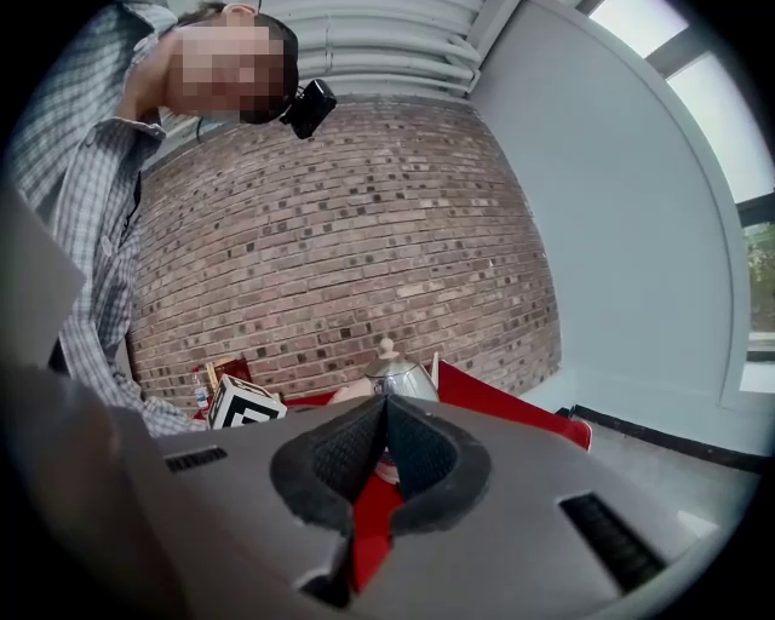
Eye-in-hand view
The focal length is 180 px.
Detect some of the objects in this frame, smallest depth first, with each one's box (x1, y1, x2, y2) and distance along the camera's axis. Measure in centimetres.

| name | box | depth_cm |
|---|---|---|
| black and white marker cube | [208, 374, 287, 429] | 13.7 |
| silver metal teapot | [364, 338, 438, 402] | 27.5 |

